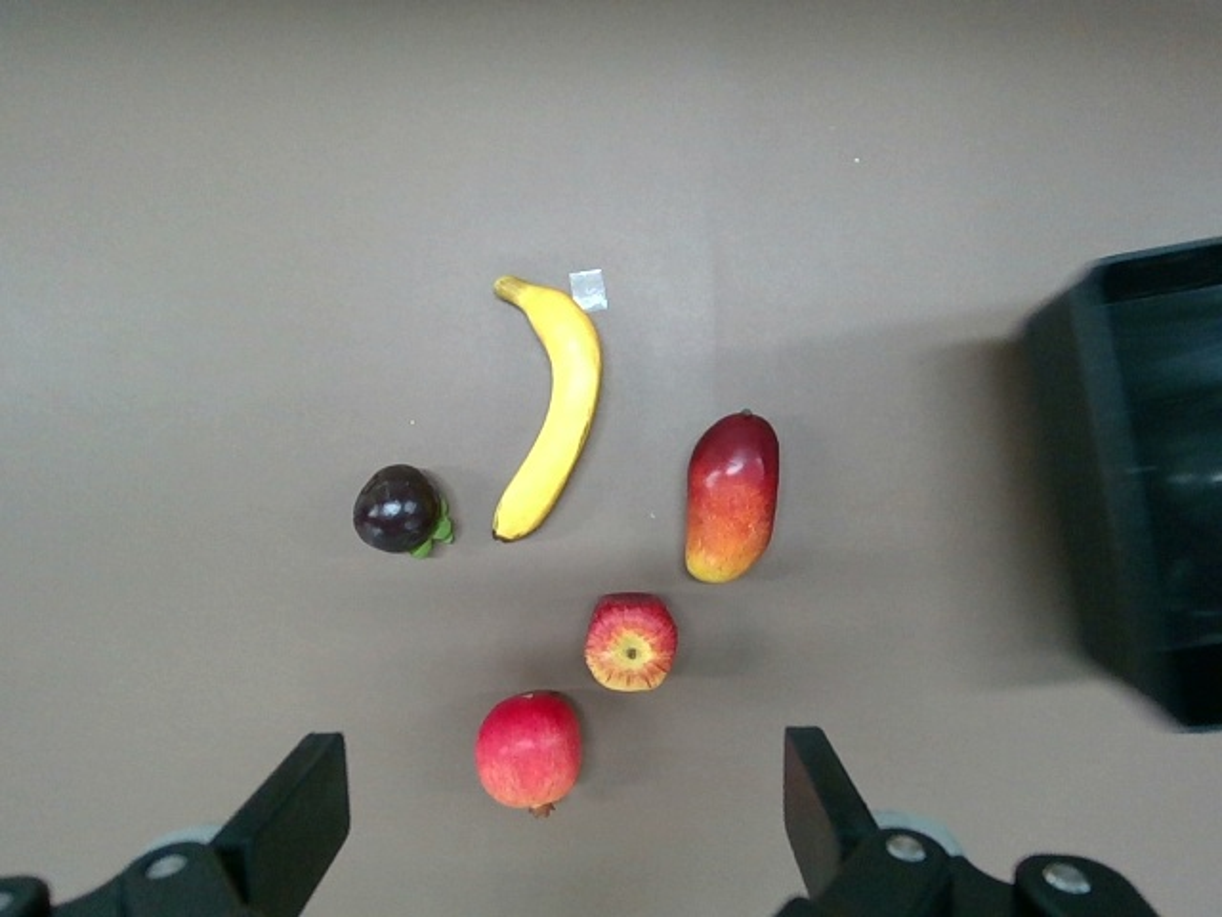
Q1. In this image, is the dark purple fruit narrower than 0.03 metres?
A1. Nope.

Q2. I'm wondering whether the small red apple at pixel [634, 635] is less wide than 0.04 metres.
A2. Nope.

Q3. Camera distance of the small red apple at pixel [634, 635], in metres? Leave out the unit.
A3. 0.50

